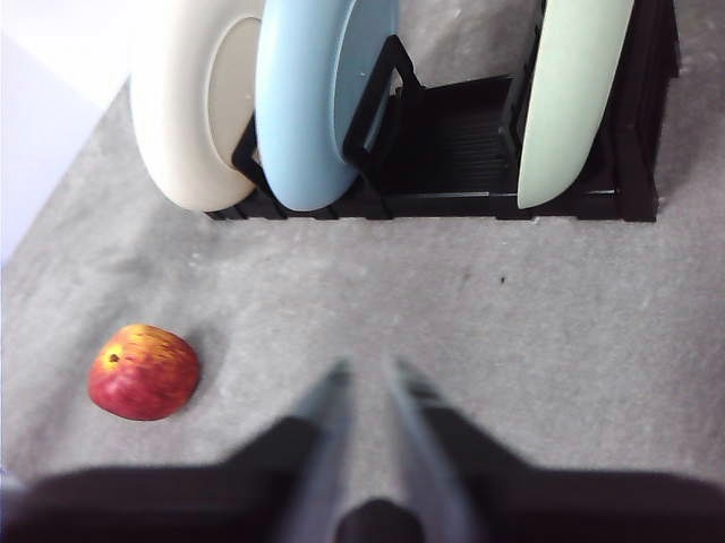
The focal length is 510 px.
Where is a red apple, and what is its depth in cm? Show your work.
Position in the image: (144, 371)
Endpoints: (98, 351), (191, 398)
Apparent span = √((191 − 98)² + (398 − 351)²) = 104 px
Actual span ≈ 7.7 cm
Depth = focal length × actual span ÷ apparent span = 510 × 7.7 ÷ 104 = 37.8 cm
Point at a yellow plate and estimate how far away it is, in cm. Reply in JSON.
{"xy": [181, 102], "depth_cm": 34.5}
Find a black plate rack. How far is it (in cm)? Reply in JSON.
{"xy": [453, 147], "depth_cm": 38.7}
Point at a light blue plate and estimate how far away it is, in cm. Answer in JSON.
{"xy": [306, 102], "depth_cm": 27.5}
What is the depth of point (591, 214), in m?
0.30
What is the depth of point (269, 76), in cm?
25.9
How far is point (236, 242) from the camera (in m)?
0.48
